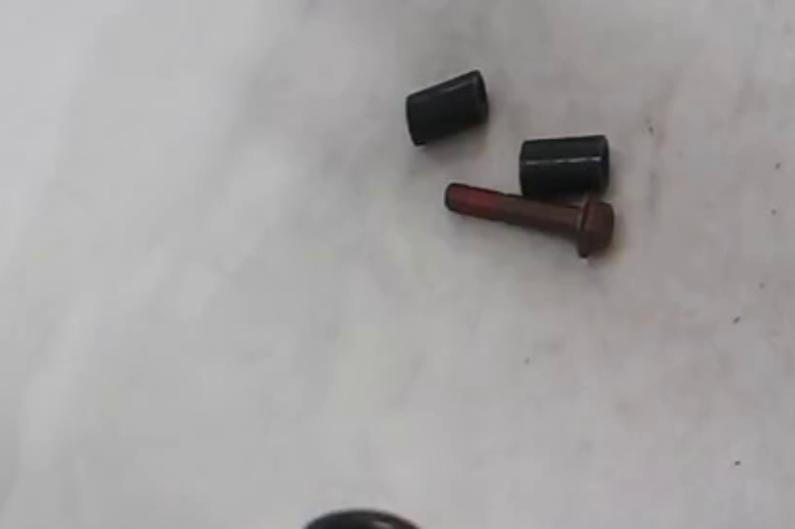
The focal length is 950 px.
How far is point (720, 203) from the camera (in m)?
0.32
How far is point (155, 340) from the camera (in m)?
0.42
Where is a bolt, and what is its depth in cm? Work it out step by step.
Pixel: (585, 224)
Edge pixels: (457, 213), (612, 231)
Span in pixels = sqrt((612 - 457)**2 + (231 - 213)**2) = 156 px
Physical span ~ 5.8 cm
Distance = focal length * physical span / span in pixels = 950 * 5.8 / 156 = 35.3 cm
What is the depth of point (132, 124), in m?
0.45
